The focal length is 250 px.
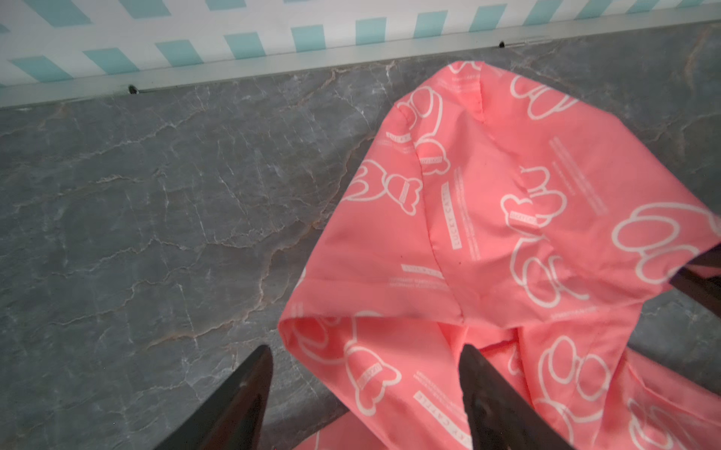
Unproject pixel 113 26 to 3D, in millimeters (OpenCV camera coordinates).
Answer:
(-199, -144, 201)

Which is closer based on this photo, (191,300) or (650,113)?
(191,300)

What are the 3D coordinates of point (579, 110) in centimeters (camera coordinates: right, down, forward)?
(13.9, -6.5, 16.1)

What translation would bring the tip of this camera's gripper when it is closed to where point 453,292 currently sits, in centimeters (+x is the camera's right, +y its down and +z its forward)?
(5.2, -1.1, 5.0)

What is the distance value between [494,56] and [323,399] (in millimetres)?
299

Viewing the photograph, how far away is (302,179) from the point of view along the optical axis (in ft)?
0.650

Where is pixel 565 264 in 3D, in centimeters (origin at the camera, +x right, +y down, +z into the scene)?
(12.2, 2.5, 15.1)

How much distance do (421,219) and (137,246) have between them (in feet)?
0.671

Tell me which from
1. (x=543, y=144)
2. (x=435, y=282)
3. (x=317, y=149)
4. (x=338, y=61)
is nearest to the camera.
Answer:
(x=435, y=282)

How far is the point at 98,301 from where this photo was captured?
17.4cm

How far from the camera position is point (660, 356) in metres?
0.180

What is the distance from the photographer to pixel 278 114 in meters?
0.210

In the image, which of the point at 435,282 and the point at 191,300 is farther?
the point at 191,300

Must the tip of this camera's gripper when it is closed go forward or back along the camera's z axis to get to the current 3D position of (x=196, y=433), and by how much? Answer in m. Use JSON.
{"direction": "back", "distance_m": 0.036}

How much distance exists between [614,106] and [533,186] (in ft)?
0.478

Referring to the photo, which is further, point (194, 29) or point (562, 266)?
point (194, 29)

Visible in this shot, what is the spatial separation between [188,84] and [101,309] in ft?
0.575

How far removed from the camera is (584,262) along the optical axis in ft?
0.481

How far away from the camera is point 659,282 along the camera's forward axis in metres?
0.129

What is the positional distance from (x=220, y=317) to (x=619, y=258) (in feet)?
0.807

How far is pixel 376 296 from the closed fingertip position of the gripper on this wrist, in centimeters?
3.6

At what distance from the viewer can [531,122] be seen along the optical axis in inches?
6.81

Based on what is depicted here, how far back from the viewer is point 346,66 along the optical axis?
0.732 feet

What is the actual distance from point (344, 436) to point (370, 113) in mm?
215

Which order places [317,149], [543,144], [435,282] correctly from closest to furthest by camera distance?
1. [435,282]
2. [543,144]
3. [317,149]

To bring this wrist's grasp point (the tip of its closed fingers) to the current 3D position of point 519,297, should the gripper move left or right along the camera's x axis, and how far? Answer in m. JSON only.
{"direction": "right", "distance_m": 0.090}

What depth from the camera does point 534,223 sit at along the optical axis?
0.161 m
